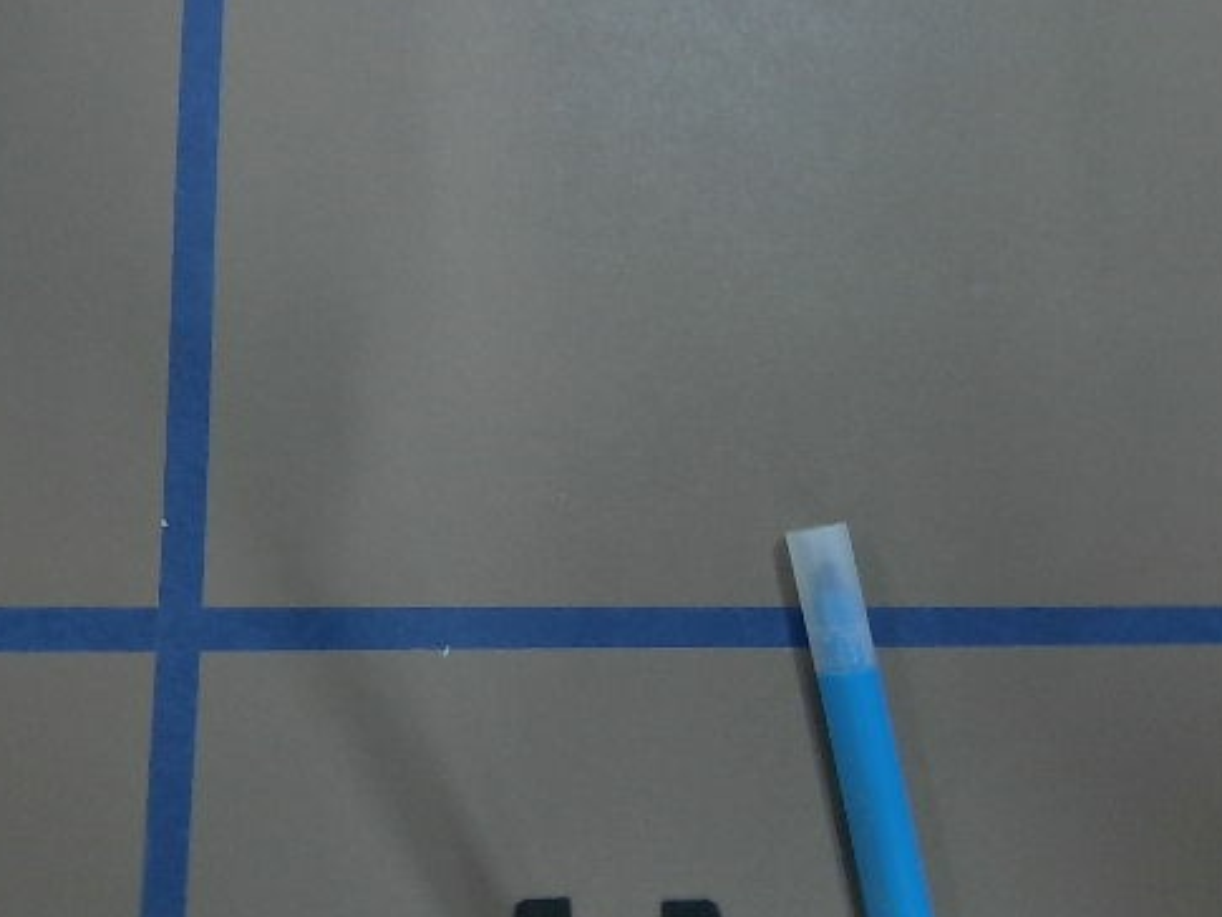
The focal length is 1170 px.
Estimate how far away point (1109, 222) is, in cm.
32.6
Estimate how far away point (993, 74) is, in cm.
32.8
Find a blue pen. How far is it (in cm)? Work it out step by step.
Pixel: (820, 550)
Edges: (829, 742), (891, 729)
Size in the image = √((891 - 829)² + (742 - 729)²) = 63 px
True size ≈ 1.5 cm
Depth = focal length · true size / size in the image = 1170 · 1.5 / 63 = 27.9 cm
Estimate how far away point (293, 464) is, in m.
0.286
